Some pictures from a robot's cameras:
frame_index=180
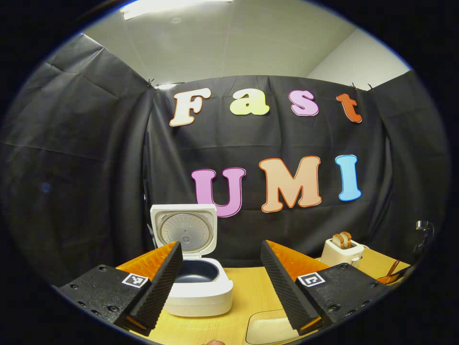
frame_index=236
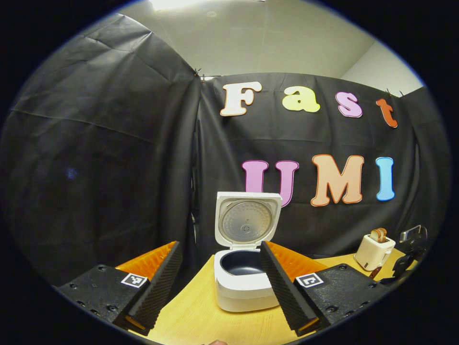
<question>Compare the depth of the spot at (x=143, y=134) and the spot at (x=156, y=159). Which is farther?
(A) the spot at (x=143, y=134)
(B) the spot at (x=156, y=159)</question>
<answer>(B)</answer>
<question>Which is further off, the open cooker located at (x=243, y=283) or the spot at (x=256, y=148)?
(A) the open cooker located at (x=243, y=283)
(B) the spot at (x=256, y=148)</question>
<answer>(B)</answer>
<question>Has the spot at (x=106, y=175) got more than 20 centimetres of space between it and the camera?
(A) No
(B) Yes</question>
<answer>(B)</answer>
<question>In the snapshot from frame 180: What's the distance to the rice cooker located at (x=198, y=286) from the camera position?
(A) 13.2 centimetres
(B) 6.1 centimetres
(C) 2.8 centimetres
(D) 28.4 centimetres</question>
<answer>(D)</answer>
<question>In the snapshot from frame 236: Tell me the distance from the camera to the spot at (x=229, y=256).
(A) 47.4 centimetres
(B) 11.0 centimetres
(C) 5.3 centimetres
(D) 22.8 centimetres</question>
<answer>(A)</answer>
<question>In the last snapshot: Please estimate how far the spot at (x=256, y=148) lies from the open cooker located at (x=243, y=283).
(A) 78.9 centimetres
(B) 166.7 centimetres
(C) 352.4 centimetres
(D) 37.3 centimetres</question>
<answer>(A)</answer>
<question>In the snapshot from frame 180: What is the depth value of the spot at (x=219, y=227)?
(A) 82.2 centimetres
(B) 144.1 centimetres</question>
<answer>(A)</answer>
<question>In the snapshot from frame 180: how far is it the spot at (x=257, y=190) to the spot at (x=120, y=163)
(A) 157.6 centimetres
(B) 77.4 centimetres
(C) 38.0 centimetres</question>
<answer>(B)</answer>
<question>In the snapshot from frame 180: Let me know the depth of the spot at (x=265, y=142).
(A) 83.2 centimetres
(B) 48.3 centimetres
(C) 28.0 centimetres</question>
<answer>(A)</answer>
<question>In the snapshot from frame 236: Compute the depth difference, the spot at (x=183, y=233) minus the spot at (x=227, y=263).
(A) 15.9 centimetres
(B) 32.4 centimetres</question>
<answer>(B)</answer>
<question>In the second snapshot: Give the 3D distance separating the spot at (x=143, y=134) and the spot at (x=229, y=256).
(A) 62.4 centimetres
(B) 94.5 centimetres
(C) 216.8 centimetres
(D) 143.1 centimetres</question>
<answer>(A)</answer>
